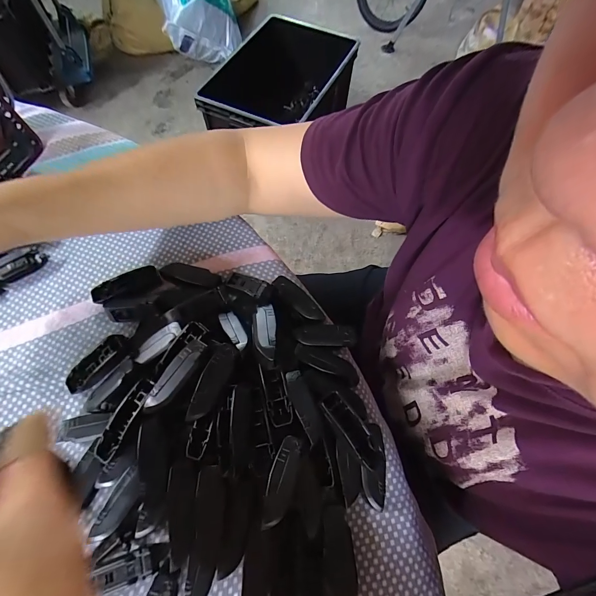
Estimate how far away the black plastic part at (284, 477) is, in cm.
20.7
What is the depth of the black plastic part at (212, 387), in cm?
22.0
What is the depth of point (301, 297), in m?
0.28
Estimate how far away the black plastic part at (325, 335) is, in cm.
26.6
